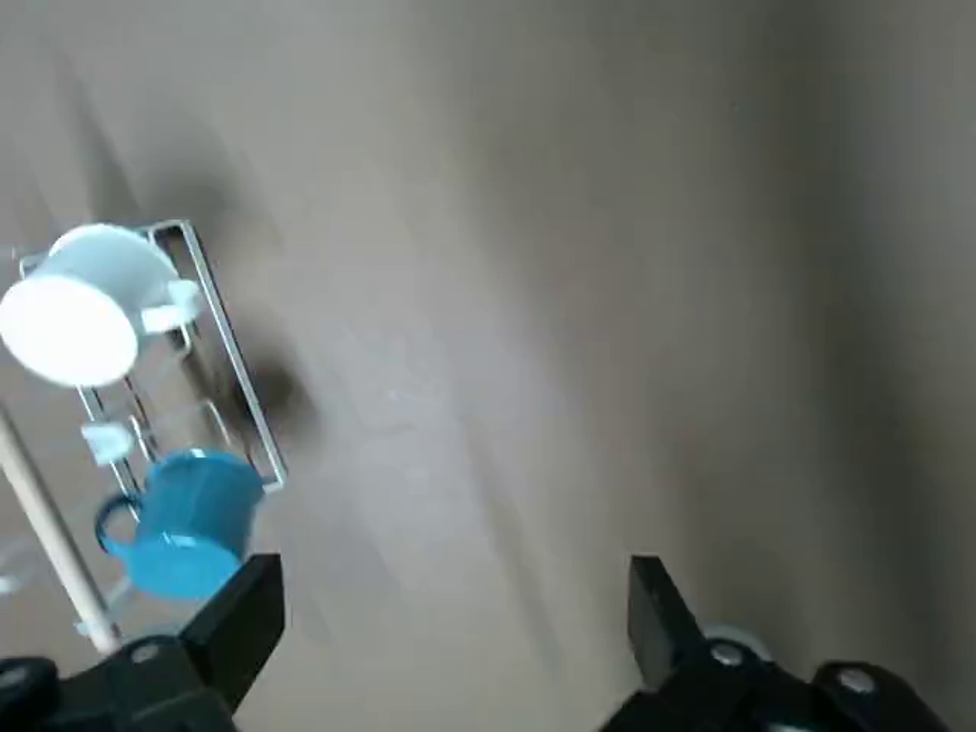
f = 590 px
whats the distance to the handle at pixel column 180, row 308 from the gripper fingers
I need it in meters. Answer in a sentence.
Right now, the handle at pixel column 180, row 308 is 0.263 m from the gripper tips.
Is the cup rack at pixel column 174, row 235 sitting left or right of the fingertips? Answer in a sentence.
Compared with the jaws, the cup rack at pixel column 174, row 235 is off to the left.
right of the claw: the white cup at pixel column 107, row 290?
No.
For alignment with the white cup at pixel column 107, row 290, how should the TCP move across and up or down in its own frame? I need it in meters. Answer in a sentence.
Aligning the claw with the white cup at pixel column 107, row 290 in the gripper frame takes 0.199 m to the left and 0.075 m up.
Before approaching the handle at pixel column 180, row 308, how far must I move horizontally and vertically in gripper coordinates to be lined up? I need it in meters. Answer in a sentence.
To center the handle at pixel column 180, row 308 on the tool axis, the gripper moves 0.172 m to the left and 0.065 m up.
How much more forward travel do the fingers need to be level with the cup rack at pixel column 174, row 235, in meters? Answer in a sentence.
Counting only the direction the gripper points, the cup rack at pixel column 174, row 235 is ahead of the jaw tips by 0.311 m.
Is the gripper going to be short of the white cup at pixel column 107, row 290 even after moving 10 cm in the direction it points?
Yes.
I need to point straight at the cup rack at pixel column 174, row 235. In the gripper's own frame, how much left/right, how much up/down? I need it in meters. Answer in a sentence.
The in-plane displacement from the gripper axis to the cup rack at pixel column 174, row 235 amounts to 0.241 m to the left and 0.119 m up.
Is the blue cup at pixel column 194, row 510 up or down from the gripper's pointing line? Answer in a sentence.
In the end effector's frame, the vertical direction toward the blue cup at pixel column 194, row 510 is down.
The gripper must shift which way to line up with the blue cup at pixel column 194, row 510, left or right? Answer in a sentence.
Relative to the gripper, the blue cup at pixel column 194, row 510 is on the left.
